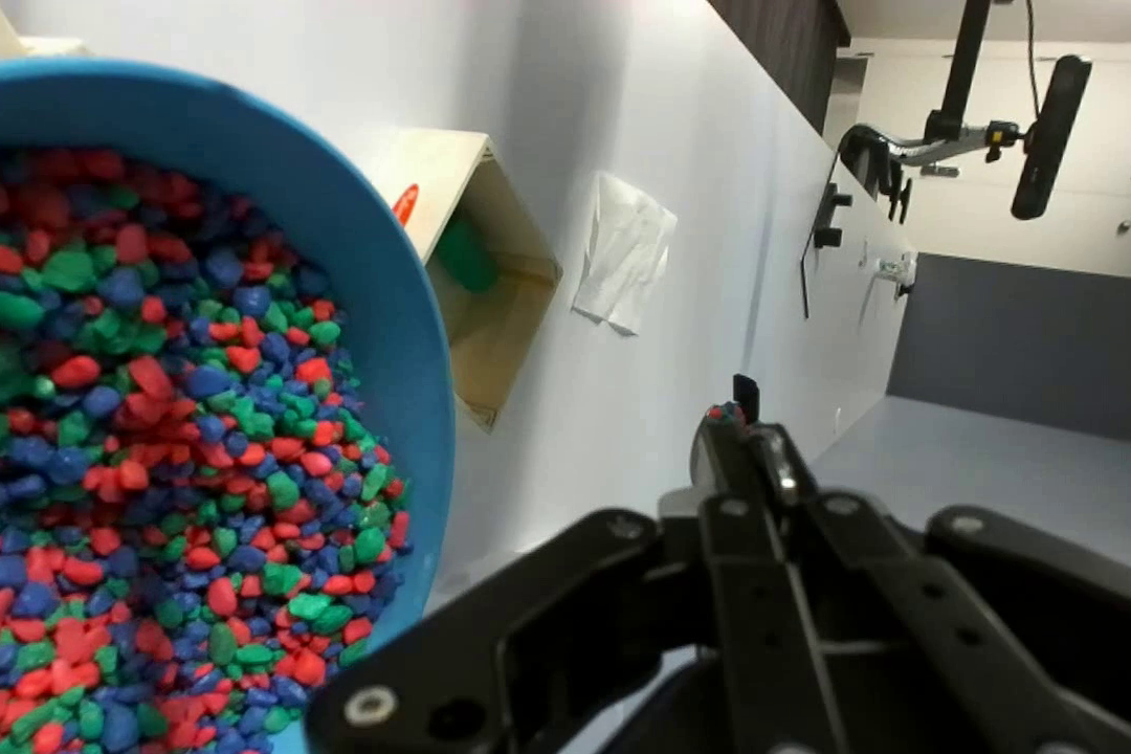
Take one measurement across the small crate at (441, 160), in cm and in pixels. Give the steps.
Physical size ≈ 15.8 cm
Edge pixels: (429, 128), (521, 364)
Size in pixels = sqrt((521 - 429)^2 + (364 - 128)^2) = 253 px
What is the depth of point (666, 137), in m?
0.794
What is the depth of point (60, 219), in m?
0.135
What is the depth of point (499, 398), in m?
0.501
